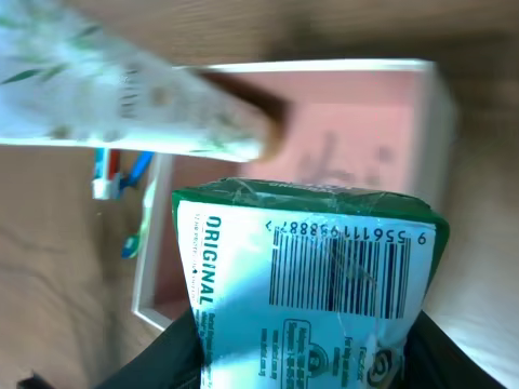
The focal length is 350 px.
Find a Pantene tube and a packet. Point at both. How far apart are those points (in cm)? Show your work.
Pantene tube: at (68, 88), depth ≈ 17.2 cm
Packet: at (311, 258), depth ≈ 6.7 cm
Difference in the image plane ≈ 13.5 cm
Depth difference = 17.2 − 6.7 = 10.5 cm
Distance = √(difference in the image plane² + depth difference²) = √(13.5² + 10.5²) = 17.1 cm
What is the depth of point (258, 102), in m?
0.305
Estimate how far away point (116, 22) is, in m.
0.458
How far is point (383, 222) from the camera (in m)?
0.066
